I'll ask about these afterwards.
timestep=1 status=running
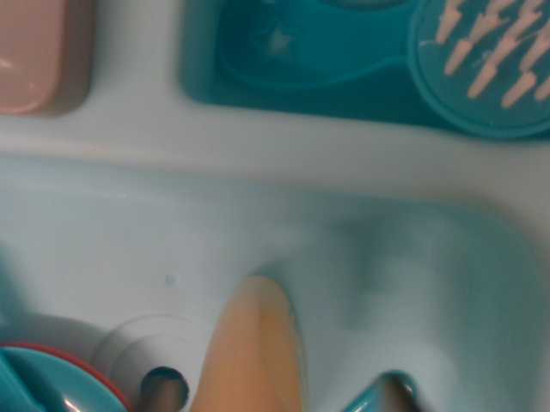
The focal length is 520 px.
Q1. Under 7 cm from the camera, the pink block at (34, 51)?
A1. No.

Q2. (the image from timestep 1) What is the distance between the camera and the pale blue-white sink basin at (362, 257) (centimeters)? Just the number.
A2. 18

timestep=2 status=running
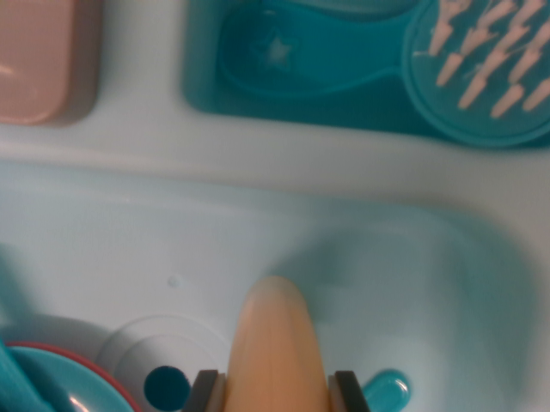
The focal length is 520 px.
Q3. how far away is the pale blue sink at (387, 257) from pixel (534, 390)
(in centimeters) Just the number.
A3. 7

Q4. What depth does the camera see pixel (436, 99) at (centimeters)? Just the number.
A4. 12

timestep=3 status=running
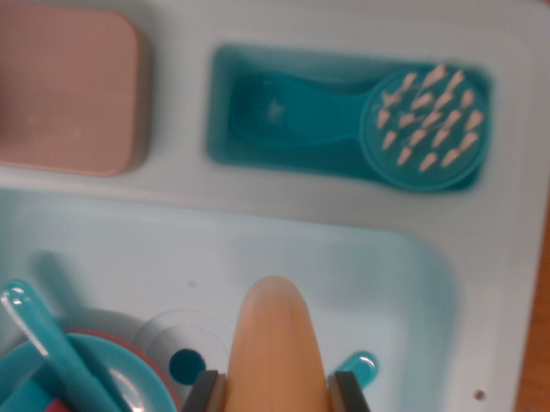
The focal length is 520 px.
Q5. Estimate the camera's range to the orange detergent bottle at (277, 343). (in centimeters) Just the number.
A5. 14

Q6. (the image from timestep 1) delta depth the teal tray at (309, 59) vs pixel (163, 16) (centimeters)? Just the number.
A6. 3

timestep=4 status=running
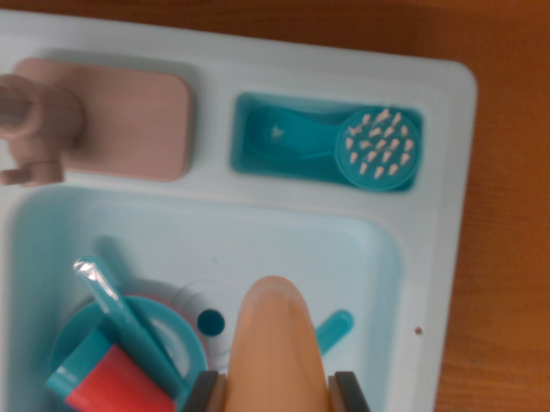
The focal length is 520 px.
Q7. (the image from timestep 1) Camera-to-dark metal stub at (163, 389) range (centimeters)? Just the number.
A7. 14

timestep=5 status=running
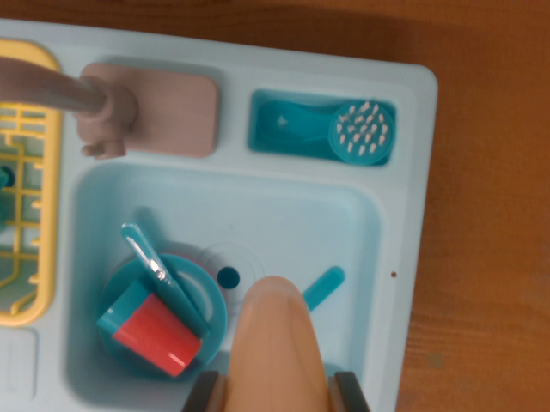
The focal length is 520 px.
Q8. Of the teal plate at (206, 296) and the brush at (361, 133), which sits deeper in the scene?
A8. teal plate

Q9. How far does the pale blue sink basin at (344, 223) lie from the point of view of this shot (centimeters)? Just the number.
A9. 40

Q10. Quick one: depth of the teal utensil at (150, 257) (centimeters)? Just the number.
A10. 39

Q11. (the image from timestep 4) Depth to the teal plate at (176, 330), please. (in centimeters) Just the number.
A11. 32

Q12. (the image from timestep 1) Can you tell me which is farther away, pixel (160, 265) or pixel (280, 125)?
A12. pixel (160, 265)

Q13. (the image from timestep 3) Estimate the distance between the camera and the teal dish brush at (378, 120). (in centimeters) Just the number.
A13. 17

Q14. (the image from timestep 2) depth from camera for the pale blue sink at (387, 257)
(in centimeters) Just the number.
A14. 19

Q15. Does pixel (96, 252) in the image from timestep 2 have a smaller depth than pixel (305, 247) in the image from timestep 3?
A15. Yes.

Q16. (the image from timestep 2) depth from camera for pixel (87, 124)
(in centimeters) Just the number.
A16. 12

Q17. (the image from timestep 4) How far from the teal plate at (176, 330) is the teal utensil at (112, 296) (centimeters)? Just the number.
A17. 4

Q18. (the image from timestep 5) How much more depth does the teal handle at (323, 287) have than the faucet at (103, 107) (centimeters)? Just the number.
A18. 13

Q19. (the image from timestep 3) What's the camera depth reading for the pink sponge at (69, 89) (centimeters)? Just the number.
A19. 16

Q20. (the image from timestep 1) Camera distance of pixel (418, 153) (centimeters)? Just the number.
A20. 12

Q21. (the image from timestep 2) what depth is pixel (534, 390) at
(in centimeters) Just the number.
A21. 13

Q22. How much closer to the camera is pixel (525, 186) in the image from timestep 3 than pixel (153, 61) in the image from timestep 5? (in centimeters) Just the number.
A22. 15

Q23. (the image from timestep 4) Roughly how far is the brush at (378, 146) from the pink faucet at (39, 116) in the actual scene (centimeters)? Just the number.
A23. 15

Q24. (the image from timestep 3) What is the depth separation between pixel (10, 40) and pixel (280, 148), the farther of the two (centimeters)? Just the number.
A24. 5

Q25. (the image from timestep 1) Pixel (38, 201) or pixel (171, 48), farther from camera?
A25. pixel (38, 201)

